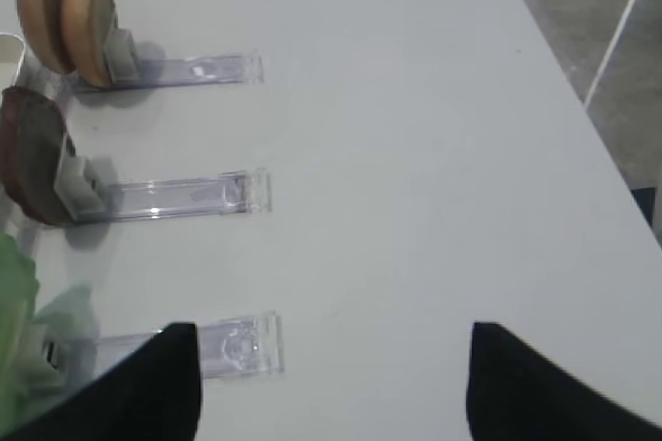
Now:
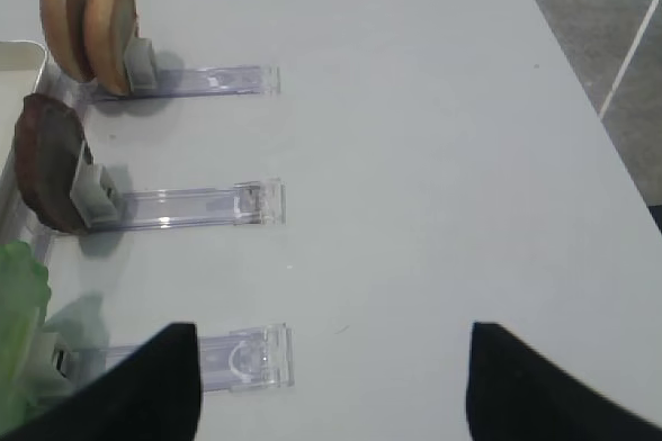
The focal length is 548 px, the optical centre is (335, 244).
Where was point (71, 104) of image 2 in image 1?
[52, 96]
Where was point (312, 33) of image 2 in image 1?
[294, 20]
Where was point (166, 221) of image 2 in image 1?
[152, 211]
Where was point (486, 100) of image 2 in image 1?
[470, 84]
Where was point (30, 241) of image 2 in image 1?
[16, 234]
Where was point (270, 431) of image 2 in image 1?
[262, 416]
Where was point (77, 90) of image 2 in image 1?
[57, 82]
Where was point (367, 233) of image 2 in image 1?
[354, 219]
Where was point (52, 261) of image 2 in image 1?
[39, 254]
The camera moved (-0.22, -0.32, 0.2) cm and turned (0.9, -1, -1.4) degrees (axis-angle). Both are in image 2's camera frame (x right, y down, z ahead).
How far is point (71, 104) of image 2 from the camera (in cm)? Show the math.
Same point in image 1: (52, 96)
Lens distortion: small
With the camera's turn undone = (52, 96) rotated by (-0.9, 1, 1.4) degrees = (69, 100)
Disparity in y = 100 - 104 = -4 px, too small to triangulate
Depth ≈ 47.7 cm
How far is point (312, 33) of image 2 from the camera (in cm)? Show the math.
Same point in image 1: (294, 20)
Lens distortion: small
With the camera's turn undone = (294, 20) rotated by (-0.9, 1, 1.4) degrees = (309, 29)
Disparity in y = 29 - 33 = -4 px, too small to triangulate
Depth ≈ 54.9 cm
